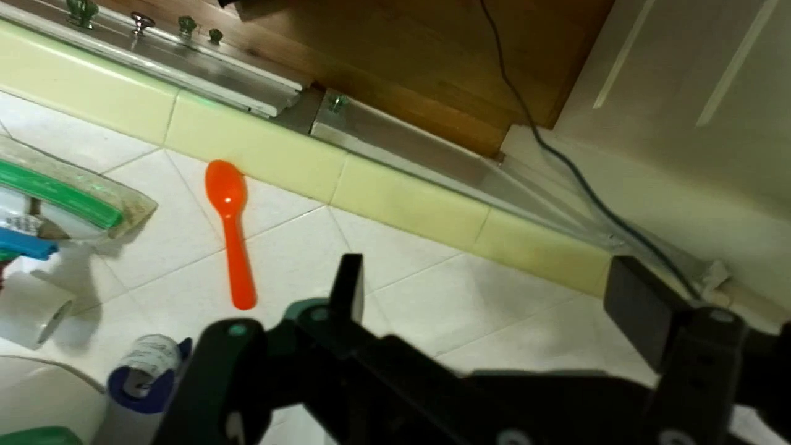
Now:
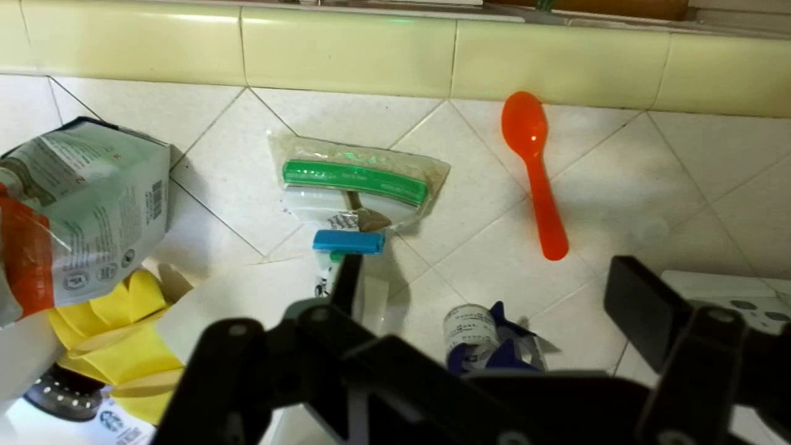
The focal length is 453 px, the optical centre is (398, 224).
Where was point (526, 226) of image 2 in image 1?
[220, 274]
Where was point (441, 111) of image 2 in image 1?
[156, 156]
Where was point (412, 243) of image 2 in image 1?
[111, 265]
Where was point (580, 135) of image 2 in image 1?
[273, 209]
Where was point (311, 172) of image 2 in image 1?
[1, 170]
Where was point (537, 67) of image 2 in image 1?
[241, 145]
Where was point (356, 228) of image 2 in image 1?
[33, 233]
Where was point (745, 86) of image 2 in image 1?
[396, 206]
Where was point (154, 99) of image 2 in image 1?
out of view
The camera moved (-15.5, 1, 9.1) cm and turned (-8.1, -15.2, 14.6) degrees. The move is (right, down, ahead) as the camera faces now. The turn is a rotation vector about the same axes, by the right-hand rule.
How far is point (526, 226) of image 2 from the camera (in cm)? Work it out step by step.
In image 1: (220, 274)
Lens distortion: small
With the camera's turn undone = (220, 274) rotated by (8.1, 15.2, -14.6) degrees = (357, 234)
Shift in x = 357 - 526 = -169 px
Pixels from centre = 357 - 398 = -41 px
Depth = (focal length × move right - pixels from centre × move ahead) / shift = (453 × (-15.5) - (-41) × 9.1) / (-169) = (-7021.5 - (-373.1)) / (-169) = -6648.4 / (-169) = 39.3 cm
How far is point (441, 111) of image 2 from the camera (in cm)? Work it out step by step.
In image 1: (156, 156)
Lens distortion: small
With the camera's turn undone = (156, 156) rotated by (8.1, 15.2, -14.6) degrees = (274, 144)
Shift in x = 274 - 441 = -167 px
Pixels from centre = 274 - 398 = -124 px
Depth = (focal length × move right - pixels from centre × move ahead) / shift = (453 × (-15.5) - (-124) × 9.1) / (-167) = (-7021.5 - (-1128.4)) / (-167) = -5893.1 / (-167) = 35.3 cm
